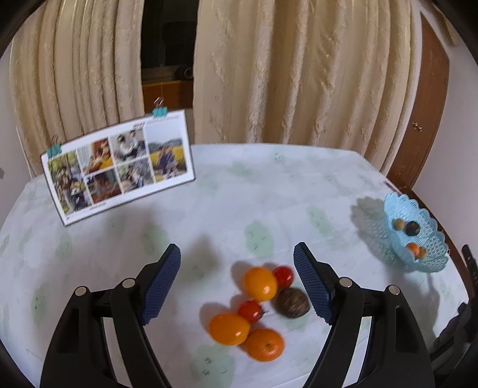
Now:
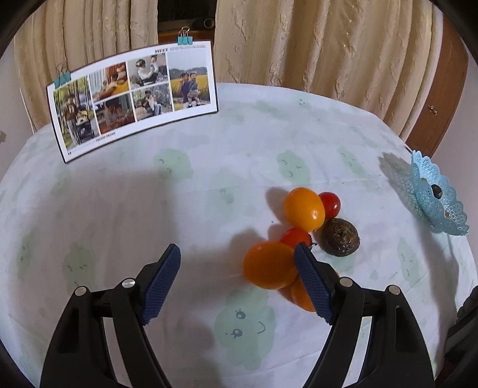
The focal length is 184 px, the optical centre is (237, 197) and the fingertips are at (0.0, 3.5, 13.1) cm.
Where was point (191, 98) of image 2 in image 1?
[170, 169]
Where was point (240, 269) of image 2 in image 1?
[208, 330]
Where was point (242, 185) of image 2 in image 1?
[211, 261]
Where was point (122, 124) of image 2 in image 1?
[110, 195]
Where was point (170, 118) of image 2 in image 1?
[153, 189]
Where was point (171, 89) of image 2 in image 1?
[151, 162]
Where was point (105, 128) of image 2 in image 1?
[97, 198]
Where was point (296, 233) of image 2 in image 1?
[250, 305]
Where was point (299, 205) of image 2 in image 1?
[254, 282]
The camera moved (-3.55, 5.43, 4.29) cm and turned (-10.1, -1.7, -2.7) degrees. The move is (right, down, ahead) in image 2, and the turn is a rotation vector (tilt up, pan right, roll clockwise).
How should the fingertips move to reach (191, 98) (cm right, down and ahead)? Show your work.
Match in image 1: (170, 169)
Lens distortion: too large to triangulate
Estimated depth ≈ 27.4 cm
Right of the camera ≈ -7.7 cm
Down from the camera ≈ -16.9 cm
From the fingertips = (right, down, depth) - fingertips = (-7.7, -16.9, 27.4) - (0.0, 3.5, 13.1) = (-7.7, -20.4, 14.3) cm
Between the fingers? no
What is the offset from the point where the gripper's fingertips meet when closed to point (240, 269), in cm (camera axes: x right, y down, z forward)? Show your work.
Match in image 1: (208, 330)
Lens distortion: too large to triangulate
Estimated depth ≈ 14.1 cm
Right of the camera ≈ 0.3 cm
Down from the camera ≈ 5.9 cm
From the fingertips = (right, down, depth) - fingertips = (0.3, 5.9, 14.1) - (0.0, 3.5, 13.1) = (0.3, 2.4, 1.0) cm
Between the fingers? no
